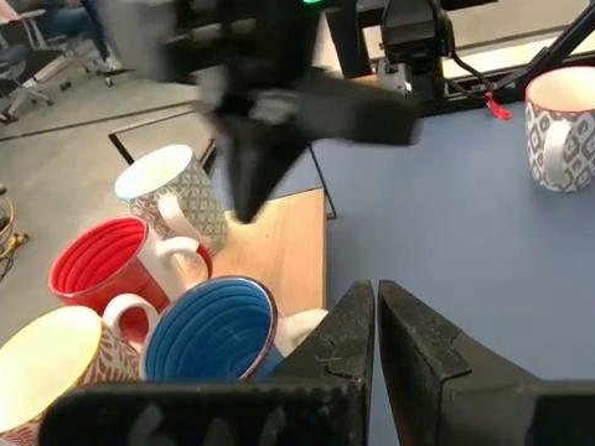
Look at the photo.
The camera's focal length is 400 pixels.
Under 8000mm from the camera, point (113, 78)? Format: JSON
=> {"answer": true}
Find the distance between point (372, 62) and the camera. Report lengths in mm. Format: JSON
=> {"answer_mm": 961}
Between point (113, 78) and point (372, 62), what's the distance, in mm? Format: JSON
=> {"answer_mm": 4199}
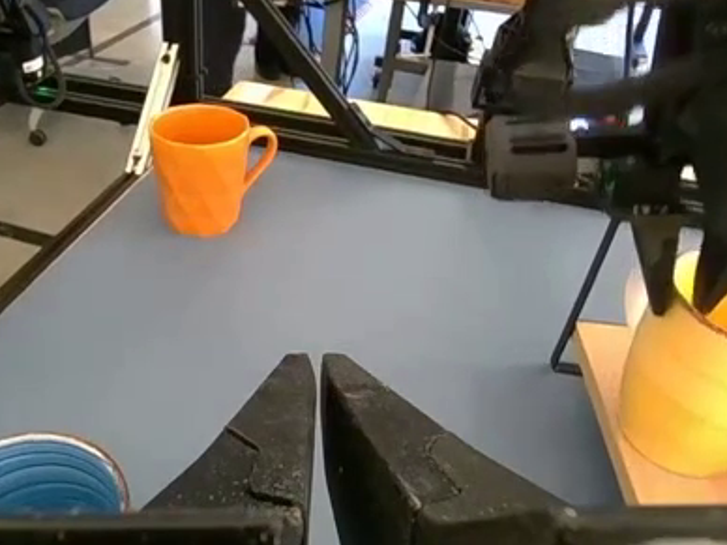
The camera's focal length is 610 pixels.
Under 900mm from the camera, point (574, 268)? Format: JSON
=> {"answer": true}
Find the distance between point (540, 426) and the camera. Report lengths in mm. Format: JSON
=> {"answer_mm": 432}
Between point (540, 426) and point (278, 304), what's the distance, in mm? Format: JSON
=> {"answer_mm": 214}
